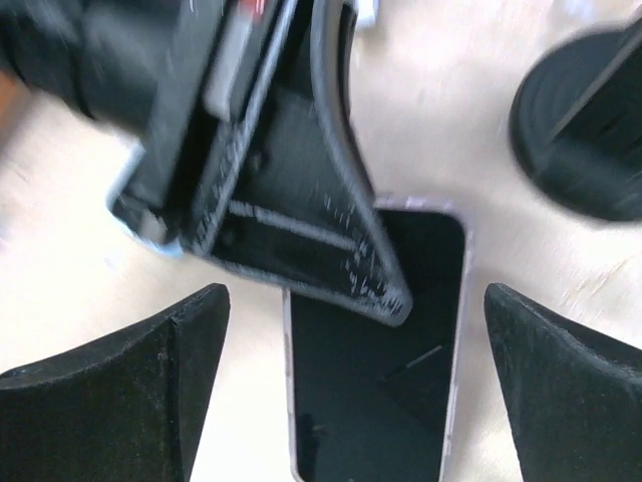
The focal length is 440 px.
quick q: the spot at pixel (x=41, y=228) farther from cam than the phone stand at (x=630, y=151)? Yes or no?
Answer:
yes
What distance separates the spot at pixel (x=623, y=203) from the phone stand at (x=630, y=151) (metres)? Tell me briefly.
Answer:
It comes to 0.116 meters.
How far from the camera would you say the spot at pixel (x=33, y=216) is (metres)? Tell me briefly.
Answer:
About 0.342 meters.
